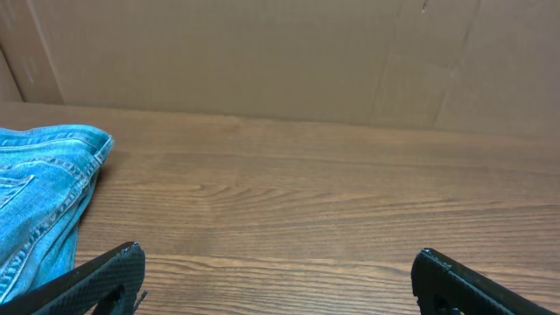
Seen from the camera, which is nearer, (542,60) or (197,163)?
(197,163)

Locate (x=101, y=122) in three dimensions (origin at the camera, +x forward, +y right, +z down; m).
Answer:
(0.540, -0.343, -0.070)

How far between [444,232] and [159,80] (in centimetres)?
55.9

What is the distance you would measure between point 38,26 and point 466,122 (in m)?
0.884

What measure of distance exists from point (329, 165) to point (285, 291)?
0.793ft

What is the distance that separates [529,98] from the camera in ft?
1.978

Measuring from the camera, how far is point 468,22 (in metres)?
0.521

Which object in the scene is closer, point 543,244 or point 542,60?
point 543,244

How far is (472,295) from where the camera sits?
68 mm

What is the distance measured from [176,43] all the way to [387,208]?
470 mm

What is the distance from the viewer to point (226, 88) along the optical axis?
22.94 inches

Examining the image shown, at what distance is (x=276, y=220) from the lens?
346mm

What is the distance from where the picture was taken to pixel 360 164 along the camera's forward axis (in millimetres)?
476

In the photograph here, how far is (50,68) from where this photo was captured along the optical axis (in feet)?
1.826

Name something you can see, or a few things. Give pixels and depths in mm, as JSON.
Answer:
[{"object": "cardboard wall", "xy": [280, 52], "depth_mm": 546}]

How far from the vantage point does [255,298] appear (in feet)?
0.844

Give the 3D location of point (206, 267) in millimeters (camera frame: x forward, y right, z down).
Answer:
(281, -74, 108)

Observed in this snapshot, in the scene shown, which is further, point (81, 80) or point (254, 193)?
point (81, 80)
